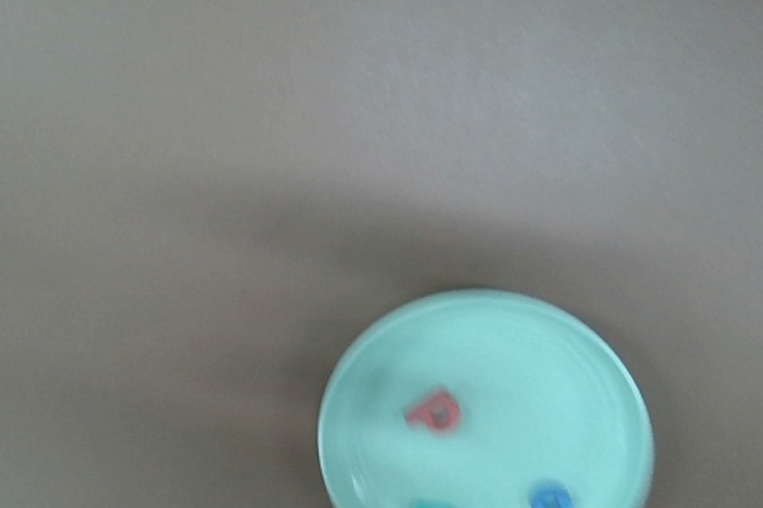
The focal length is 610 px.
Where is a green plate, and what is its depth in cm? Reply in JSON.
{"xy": [546, 377], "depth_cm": 37.1}
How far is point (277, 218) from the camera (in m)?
0.377
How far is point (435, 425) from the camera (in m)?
0.389
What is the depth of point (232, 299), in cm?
39.4
